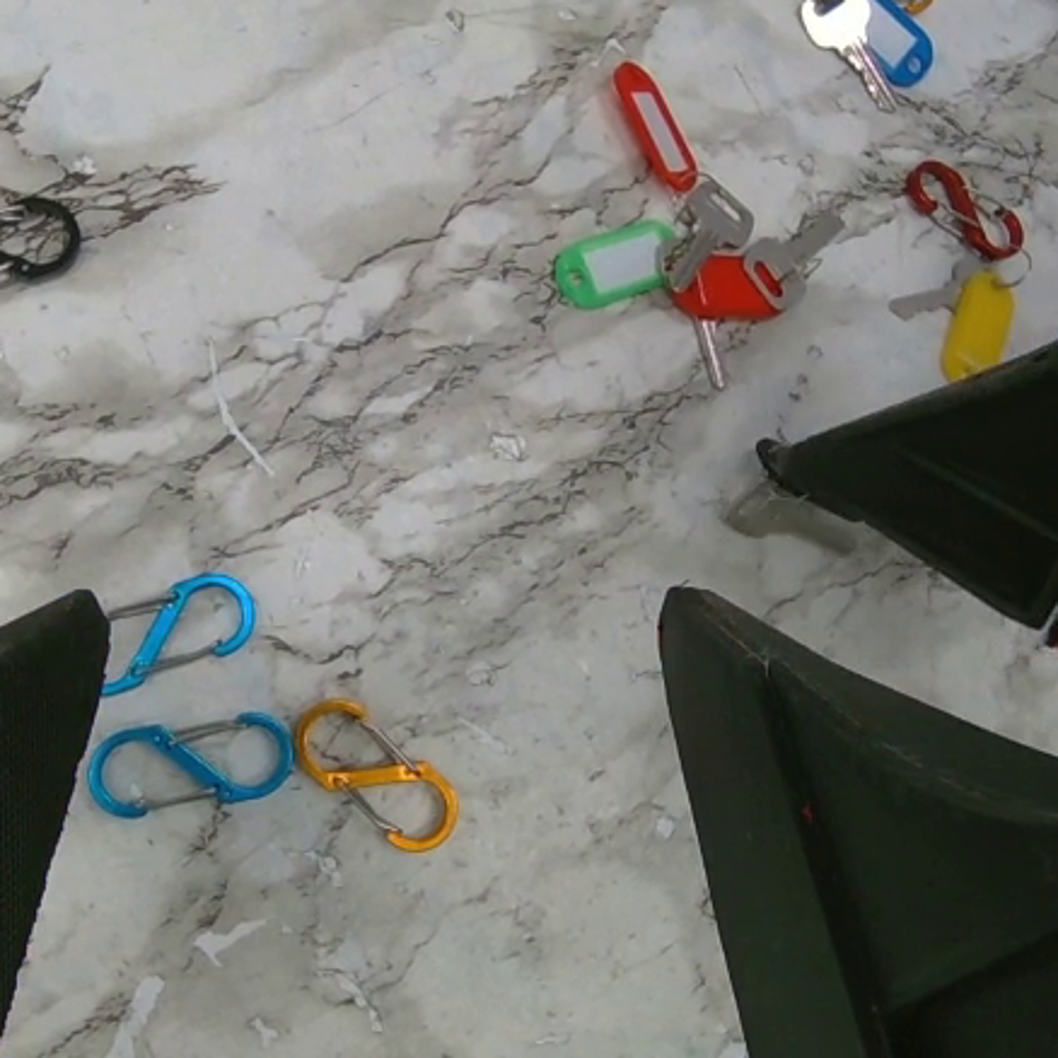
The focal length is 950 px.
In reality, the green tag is 0.9 inches wide.
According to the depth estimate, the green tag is 12.1 inches from the camera.
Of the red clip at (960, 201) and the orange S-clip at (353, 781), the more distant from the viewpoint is the red clip.
